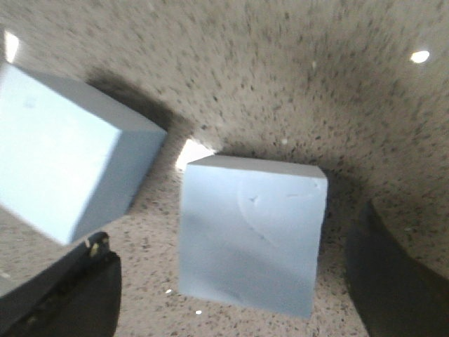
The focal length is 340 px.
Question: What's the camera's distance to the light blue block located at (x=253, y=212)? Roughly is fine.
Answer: 14 cm.

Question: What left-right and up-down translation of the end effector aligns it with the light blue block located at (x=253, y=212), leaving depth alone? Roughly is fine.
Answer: Right: 1 cm and up: 0 cm.

